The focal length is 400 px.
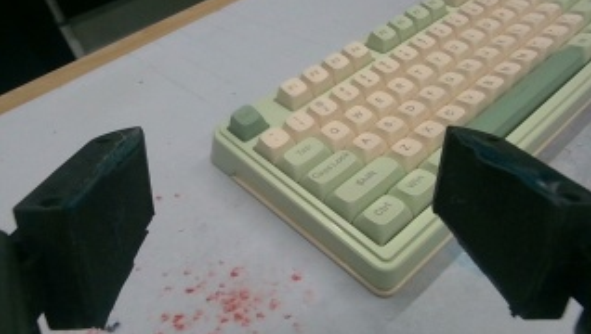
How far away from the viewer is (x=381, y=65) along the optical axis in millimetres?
266

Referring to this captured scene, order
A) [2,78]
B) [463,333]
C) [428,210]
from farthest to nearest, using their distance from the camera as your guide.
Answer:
1. [2,78]
2. [428,210]
3. [463,333]

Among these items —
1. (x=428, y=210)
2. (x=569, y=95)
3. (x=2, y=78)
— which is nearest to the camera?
(x=428, y=210)

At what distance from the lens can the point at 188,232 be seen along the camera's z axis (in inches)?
9.02

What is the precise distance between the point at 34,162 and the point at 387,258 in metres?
0.277

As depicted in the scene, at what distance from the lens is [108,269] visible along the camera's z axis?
79mm

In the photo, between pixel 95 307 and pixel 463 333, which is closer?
pixel 95 307

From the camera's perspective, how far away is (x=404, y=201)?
0.192m

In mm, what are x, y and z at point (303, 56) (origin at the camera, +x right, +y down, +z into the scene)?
(7, -98, 363)

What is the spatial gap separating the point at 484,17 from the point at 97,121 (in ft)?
1.029

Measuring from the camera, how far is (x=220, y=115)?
12.34 inches

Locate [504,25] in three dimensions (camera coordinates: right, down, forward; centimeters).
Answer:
(14.7, -10.0, 29.5)

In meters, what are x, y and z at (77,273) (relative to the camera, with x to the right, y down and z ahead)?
(-0.040, 0.019, 0.070)

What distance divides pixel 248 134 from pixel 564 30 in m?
0.218

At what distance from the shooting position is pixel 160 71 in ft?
1.261

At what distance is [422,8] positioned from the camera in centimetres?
31.0

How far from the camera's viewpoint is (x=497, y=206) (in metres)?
0.086

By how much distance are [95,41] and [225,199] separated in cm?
158.7

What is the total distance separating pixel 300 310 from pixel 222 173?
0.368ft

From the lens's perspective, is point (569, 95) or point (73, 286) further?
point (569, 95)

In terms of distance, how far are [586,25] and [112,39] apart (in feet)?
5.433

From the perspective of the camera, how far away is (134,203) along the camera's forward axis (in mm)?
91

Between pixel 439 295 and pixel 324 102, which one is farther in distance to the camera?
pixel 324 102
